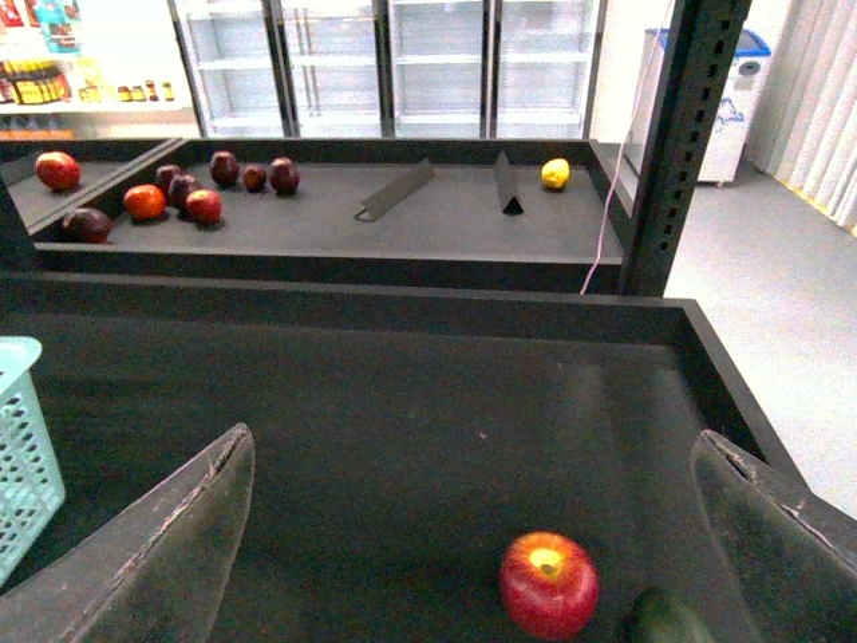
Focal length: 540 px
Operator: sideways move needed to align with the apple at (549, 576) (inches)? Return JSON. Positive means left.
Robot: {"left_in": -3.5}
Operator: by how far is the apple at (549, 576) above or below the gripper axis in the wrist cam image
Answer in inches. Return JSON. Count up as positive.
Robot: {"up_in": -12.8}
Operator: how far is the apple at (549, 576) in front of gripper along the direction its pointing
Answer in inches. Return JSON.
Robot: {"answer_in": 7.8}
